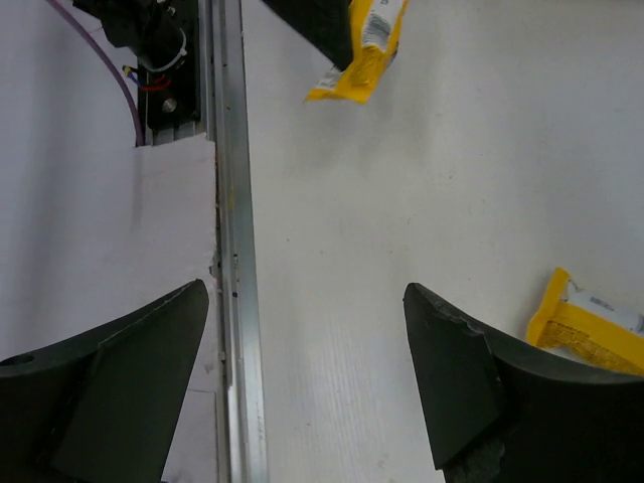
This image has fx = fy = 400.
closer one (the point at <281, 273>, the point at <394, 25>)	the point at <394, 25>
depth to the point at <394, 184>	37.8cm
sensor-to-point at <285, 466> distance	33.6cm
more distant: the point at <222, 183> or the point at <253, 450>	the point at <222, 183>
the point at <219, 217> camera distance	42.9cm
